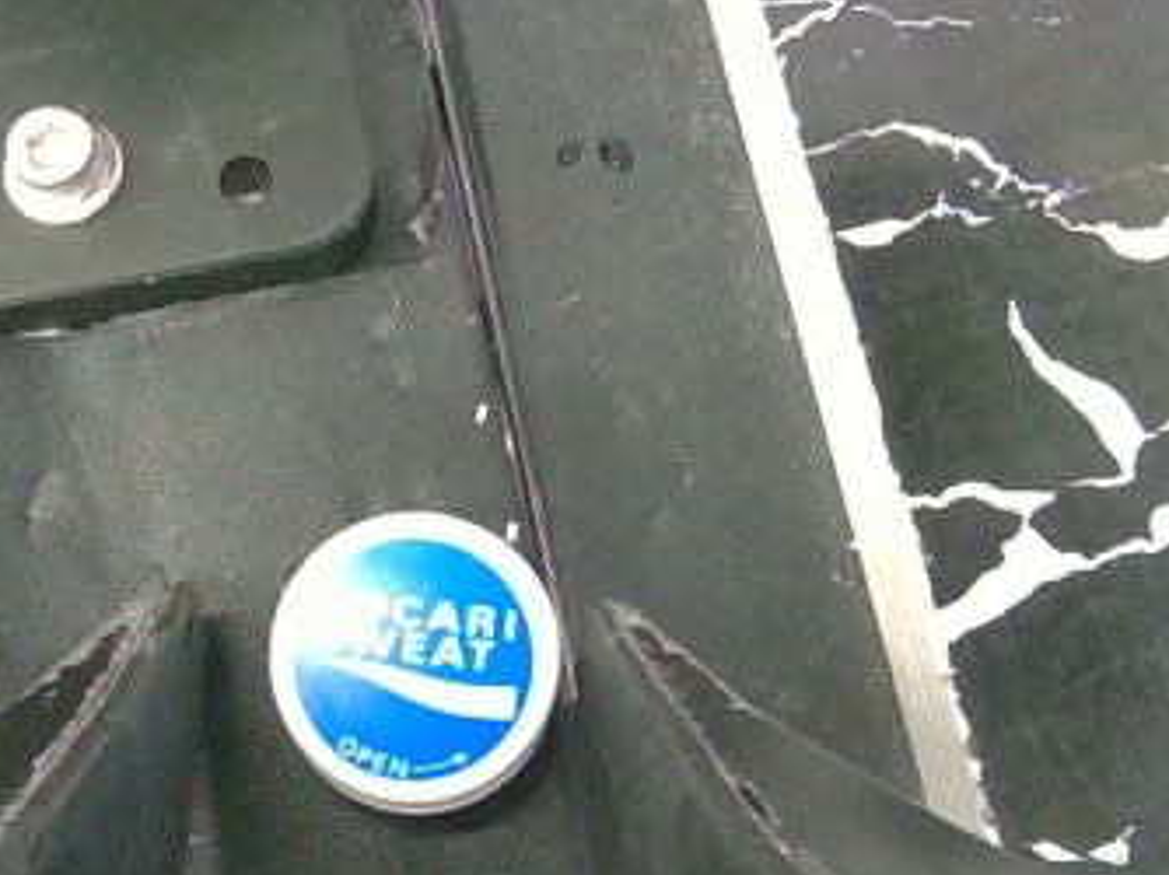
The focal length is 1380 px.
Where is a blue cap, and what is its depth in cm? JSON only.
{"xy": [414, 631], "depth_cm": 13.6}
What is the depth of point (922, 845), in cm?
8.1
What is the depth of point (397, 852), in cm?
14.6
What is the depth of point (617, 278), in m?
0.169
